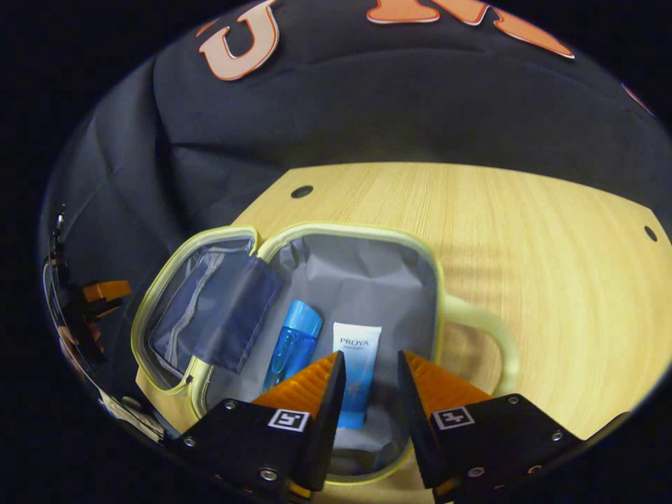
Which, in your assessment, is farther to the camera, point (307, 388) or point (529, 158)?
point (529, 158)

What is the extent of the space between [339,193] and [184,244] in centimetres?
30.6

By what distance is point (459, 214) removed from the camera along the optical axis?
0.989ft

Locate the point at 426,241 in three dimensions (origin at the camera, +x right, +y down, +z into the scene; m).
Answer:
(0.121, -0.016, 0.285)

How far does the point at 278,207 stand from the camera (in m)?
0.46

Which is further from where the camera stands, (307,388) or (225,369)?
(225,369)

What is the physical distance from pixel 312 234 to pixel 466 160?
0.34 meters

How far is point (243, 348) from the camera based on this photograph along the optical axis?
0.695 ft

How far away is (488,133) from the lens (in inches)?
10.92

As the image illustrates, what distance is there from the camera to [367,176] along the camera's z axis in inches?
17.19

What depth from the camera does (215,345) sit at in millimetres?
182

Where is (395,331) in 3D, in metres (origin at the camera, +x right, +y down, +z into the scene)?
(0.057, 0.089, 0.204)

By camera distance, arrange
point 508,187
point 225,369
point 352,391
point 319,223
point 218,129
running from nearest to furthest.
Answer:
point 352,391 → point 225,369 → point 319,223 → point 508,187 → point 218,129

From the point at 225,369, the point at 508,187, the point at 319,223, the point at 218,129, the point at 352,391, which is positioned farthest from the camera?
the point at 218,129

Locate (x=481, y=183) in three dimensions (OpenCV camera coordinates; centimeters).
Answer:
(26.1, -14.9, 33.5)

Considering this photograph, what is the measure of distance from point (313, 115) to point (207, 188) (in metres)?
0.46

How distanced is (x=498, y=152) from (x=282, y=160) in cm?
50.0

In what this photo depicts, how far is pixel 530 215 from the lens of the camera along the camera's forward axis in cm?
25.5

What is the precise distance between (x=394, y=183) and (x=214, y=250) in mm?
342

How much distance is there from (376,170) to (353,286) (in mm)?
307

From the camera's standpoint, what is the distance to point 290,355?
0.19 metres

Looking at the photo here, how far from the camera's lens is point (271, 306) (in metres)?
0.26

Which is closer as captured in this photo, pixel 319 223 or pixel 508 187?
pixel 319 223
